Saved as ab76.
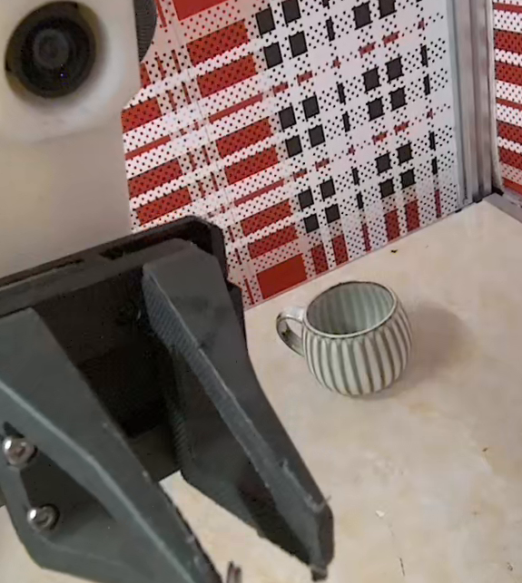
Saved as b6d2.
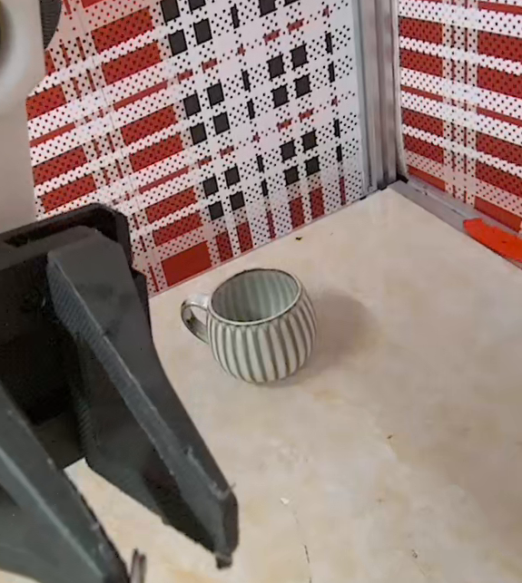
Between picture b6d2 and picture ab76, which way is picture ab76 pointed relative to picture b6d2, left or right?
Left
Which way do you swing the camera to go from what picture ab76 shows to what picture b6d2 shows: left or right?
Right
